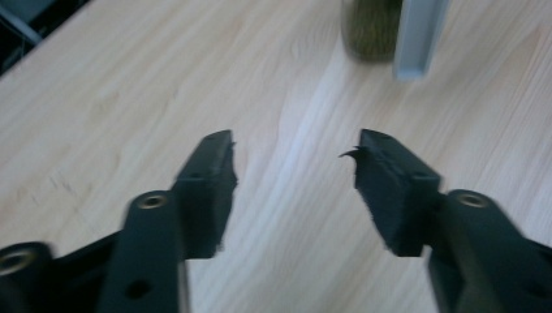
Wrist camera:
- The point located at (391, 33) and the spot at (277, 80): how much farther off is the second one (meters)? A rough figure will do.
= 0.03
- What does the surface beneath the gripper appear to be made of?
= Light wood or wood-look laminate
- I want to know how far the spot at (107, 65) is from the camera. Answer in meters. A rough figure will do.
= 0.31
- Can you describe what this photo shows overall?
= Two dark gripper fingers reach in over a pale surface with a wood-grain look. Near the top edge are a partly visible container with something greenish-brown in it and a grey, flat-sided object. The top left corner is dark.
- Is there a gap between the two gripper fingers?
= Yes, the two fingers are held apart.
